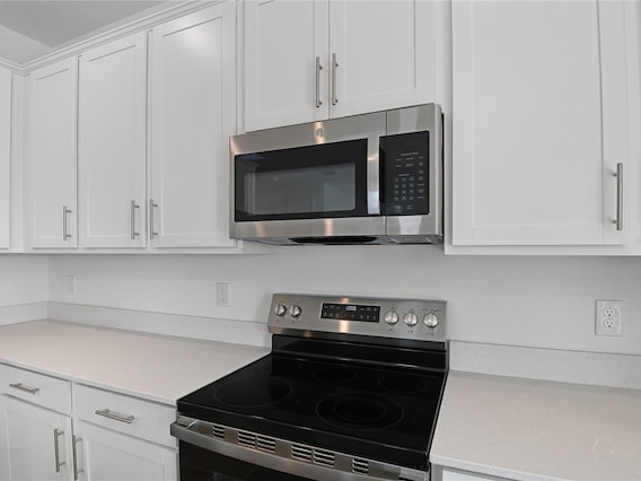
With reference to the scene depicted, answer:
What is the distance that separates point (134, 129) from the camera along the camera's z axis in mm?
1760

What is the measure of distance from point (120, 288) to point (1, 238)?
25.7 inches

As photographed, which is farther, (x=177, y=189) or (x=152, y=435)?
(x=177, y=189)

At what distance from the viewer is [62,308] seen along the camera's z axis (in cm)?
248

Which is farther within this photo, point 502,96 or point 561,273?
point 561,273

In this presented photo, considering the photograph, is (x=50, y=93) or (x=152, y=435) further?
(x=50, y=93)

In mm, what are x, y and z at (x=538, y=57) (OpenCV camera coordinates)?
(609, -512, 1083)

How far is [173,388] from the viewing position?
1293 mm

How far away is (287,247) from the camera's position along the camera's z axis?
5.81ft

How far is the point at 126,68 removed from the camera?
5.82ft

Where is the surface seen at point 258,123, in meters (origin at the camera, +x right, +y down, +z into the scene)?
(-0.24, -0.45, 1.47)

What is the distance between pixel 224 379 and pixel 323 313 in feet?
1.55

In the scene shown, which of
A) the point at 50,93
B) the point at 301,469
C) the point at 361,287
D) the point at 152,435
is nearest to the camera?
the point at 301,469

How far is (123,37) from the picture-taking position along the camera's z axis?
1.79m

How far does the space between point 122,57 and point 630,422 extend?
91.9 inches

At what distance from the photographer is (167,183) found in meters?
1.67

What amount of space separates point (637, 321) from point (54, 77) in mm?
2792

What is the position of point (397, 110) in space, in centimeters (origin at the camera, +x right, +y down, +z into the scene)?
(24, -41, 121)

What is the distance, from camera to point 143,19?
1.71 m

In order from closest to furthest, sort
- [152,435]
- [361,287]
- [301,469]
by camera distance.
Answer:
[301,469] < [152,435] < [361,287]

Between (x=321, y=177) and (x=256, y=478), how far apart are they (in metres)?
0.92

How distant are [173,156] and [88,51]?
82 cm

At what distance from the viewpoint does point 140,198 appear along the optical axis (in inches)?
68.6
